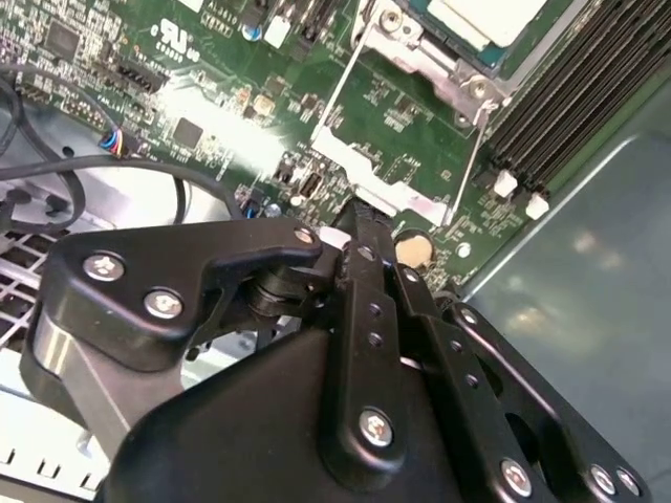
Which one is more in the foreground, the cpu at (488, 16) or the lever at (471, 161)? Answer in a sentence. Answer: The cpu at (488, 16) and the lever at (471, 161) differ in depth, and the closer of them is the cpu.
